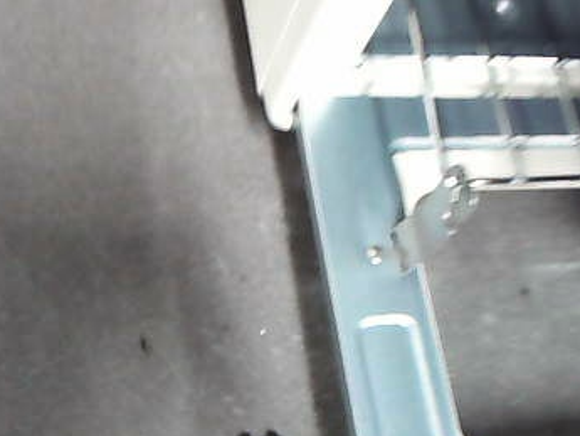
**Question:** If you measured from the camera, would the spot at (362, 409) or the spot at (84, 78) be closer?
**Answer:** the spot at (362, 409)

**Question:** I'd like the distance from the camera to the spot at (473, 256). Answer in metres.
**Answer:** ~0.299 m

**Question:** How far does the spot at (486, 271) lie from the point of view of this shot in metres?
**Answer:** ~0.297 m

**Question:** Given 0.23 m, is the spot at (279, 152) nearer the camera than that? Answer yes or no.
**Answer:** no

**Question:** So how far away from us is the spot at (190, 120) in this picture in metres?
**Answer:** ~0.289 m

